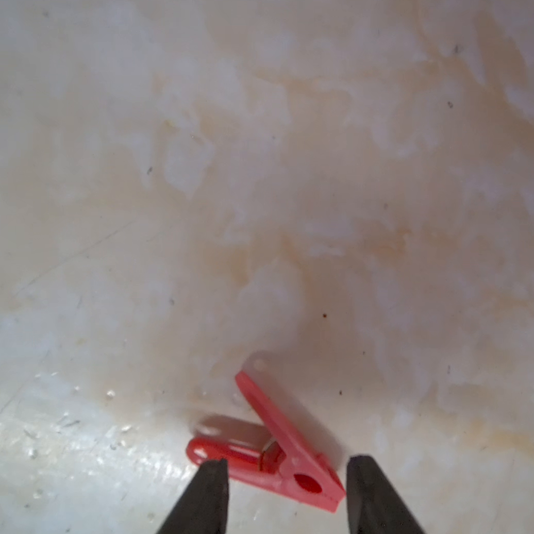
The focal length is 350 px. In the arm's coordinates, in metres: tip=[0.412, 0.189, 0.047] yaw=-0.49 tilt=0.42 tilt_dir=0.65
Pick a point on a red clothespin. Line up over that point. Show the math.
Red clothespin: at (288, 468)
Going straight down, the gripper lands at: (284, 444)
Error right in the picture ≈ 0.002 m
Error up in the picture ≈ -0.009 m
Picture right, in the arm's axes = (cos(yaw), sin(yaw)) = (cos(-0.49), sin(-0.49)) = (0.882, -0.471)
Picture up, in the arm's axes = (-sin(yaw), cos(yaw)) = (0.471, 0.882)
Move = error right * picture right + error up * picture up = 0.002 * (0.882, -0.471) + (-0.009) * (0.471, 0.882) = (-0.002, -0.009) m
New position = tip + move = (0.412, 0.189) + (-0.002, -0.009) = (0.410, 0.180) m
Distance to move = sqrt((-0.002)^2 + (-0.009)^2) = 0.009 m
Lined up before the move (within 0.02 m)? 0.009 < 0.02, so yes
